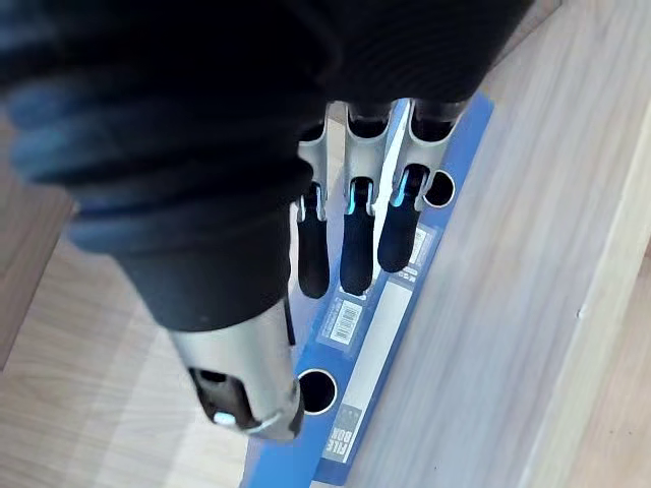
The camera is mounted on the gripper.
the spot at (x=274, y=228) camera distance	0.064m
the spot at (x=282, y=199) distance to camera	0.060m
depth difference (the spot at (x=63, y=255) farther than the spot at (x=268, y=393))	0.287m
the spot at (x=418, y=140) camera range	0.114m
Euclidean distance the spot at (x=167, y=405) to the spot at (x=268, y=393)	0.388m
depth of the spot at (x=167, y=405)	0.385m
